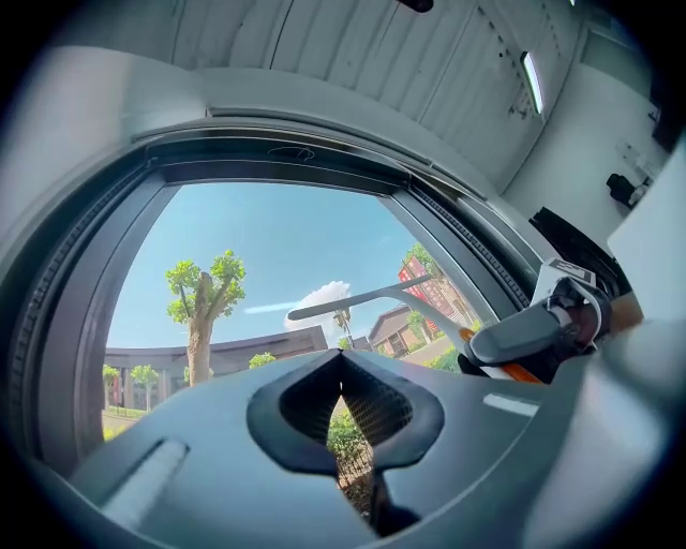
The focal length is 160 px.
<question>Depth reading at the spot at pixel (x=447, y=260) (metres)?</question>
<answer>Approximately 0.404 m.</answer>
<question>What depth does the camera see the spot at pixel (x=444, y=216) at (metres)?</question>
<answer>Approximately 0.402 m.</answer>
<question>In terms of distance to the camera, which is greater: the spot at pixel (x=321, y=166) or the spot at pixel (x=446, y=328)?</question>
<answer>The spot at pixel (x=321, y=166).</answer>
<question>What's the z-distance of the spot at pixel (x=448, y=263) from the camera (metres)?</question>
<answer>Approximately 0.403 m.</answer>
<question>Distance of the spot at pixel (x=462, y=350) from camera < 0.056 m? Answer yes or no.</question>
<answer>No.</answer>
